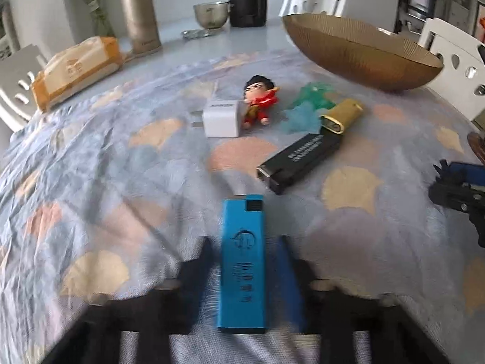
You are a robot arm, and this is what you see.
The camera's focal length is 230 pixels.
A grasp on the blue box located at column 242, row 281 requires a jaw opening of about 2.2 centimetres.
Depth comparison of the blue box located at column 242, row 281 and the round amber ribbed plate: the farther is the round amber ribbed plate.
